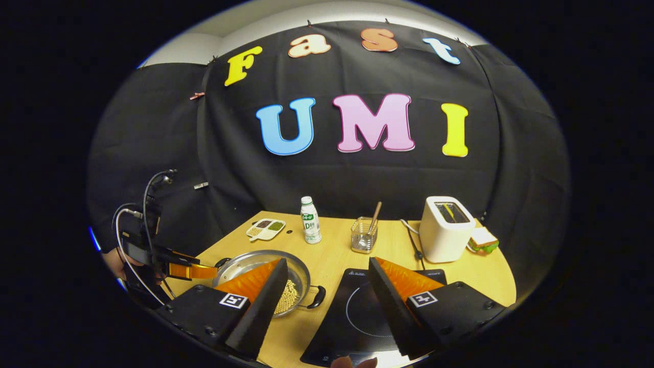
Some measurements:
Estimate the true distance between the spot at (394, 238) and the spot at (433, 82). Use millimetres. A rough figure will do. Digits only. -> 919
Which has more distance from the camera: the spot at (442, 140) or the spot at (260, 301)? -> spot at (442, 140)
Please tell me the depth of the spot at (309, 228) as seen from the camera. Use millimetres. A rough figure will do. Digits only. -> 589
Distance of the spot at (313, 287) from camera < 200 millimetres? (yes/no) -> no
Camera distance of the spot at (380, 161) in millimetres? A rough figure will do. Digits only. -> 778
